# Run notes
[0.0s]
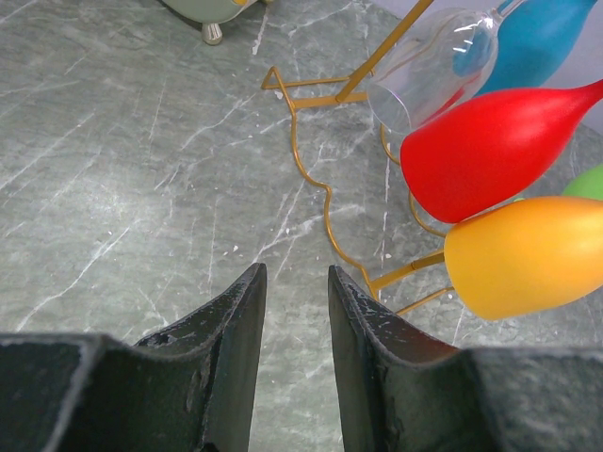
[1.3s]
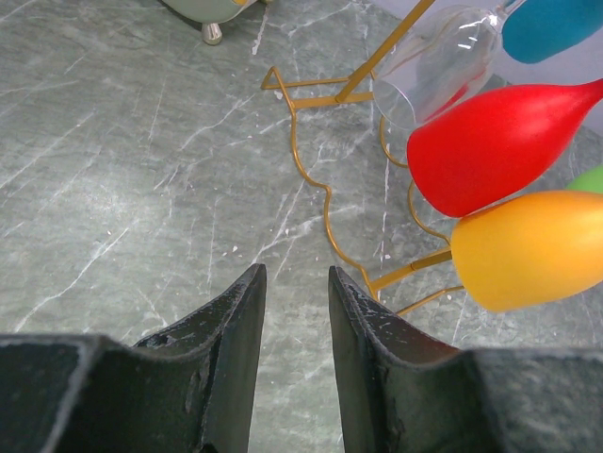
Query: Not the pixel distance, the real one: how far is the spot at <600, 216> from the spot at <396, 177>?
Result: Approx. 12.9 in
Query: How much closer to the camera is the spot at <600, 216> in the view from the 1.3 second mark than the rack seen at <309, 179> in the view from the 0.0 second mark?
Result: 9.8 in
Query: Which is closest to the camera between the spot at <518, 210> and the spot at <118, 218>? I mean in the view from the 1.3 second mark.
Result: The spot at <518, 210>
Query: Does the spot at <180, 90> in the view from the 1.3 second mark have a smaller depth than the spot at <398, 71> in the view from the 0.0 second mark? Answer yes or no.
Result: No
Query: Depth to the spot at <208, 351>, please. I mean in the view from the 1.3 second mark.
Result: Approx. 2.6 in
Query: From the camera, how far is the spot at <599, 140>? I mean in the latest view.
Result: Approx. 32.9 in
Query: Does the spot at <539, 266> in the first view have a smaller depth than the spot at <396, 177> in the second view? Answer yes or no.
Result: Yes
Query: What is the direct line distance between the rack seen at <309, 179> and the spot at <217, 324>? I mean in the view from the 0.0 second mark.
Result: Approx. 15.4 in
